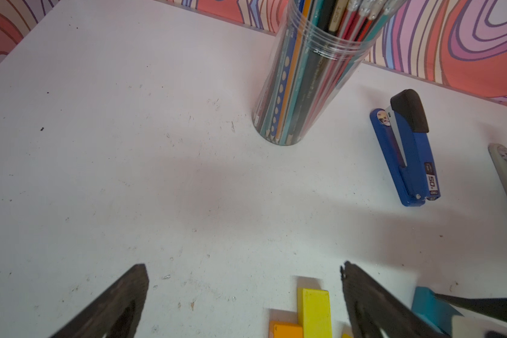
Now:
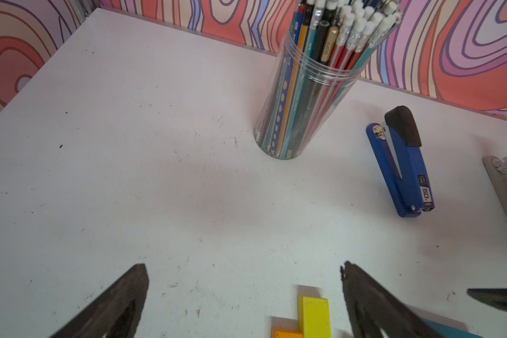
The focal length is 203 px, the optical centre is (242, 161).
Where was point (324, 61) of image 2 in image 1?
[332, 30]
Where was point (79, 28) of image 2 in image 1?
[62, 1]
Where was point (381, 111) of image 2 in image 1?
[386, 96]
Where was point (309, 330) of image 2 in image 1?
[309, 323]
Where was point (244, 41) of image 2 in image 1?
[242, 19]
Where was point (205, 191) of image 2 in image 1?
[199, 178]
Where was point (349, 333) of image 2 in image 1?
[349, 328]
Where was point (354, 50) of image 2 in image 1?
[368, 17]
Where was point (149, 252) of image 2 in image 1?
[140, 242]
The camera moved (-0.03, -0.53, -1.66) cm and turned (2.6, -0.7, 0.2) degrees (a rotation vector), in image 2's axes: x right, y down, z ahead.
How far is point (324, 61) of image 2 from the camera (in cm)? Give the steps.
Same point in image 1: (332, 30)
Lens distortion: small, but non-square pixels can throw off triangulation
Depth by eye ≈ 16.9 cm
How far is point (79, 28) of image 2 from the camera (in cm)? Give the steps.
Same point in image 1: (62, 1)
Lens distortion: small, but non-square pixels can throw off triangulation
Depth by eye ≈ 34.8 cm
